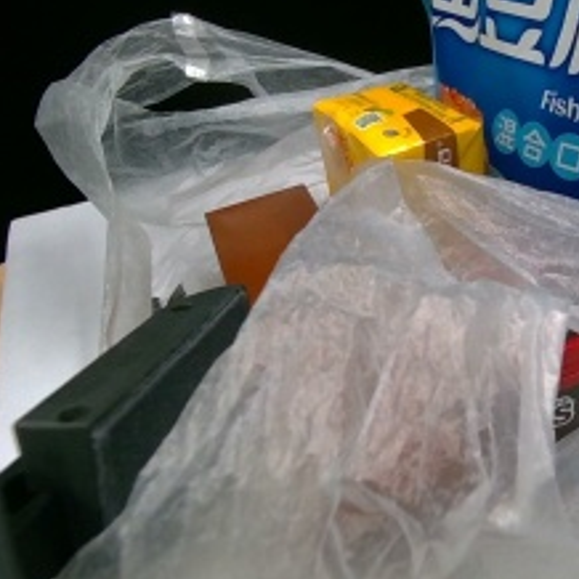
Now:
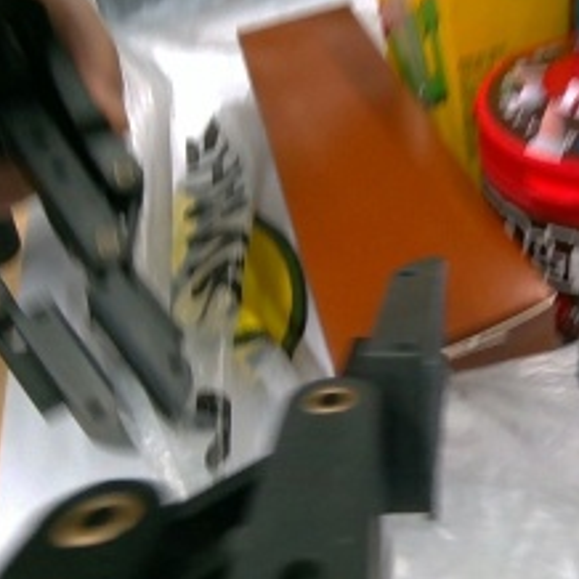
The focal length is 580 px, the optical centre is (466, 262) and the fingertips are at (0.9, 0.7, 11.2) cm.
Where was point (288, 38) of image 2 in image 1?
[245, 212]
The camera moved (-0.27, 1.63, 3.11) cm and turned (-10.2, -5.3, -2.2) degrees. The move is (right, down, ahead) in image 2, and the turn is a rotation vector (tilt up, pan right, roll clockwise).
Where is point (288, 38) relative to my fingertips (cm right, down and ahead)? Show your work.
Same point in image 1: (245, 212)
Lens distortion: small
Corrected for the turn = (245, 212) rotated by (10.2, 5.3, 2.2) degrees = (303, 101)
Parallax in y = 101 - 38 = 63 px
Pixels from centre = 101 - 262 = -161 px
Depth = (focal length * move down - pixels from centre * move ahead) / parallax = (580 * 1.63 - (-161) * 3.11) / 63 = (945.4 - (-500.71)) / 63 = 1446.11 / 63 = 23.0 cm
Right of the camera = (x - centre x) * depth / focal length = (288 - 466) * 23.0 / 580 = -7.1 cm
Down from the camera = (y - centre y) * depth / focal length = (38 - 262) * 23.0 / 580 = -8.9 cm
From the fingertips = (right, down, depth) - fingertips = (-7.1, -8.9, 23.0) - (0.9, 0.7, 11.2) = (-8.0, -9.6, 11.8) cm
Between the fingers? no
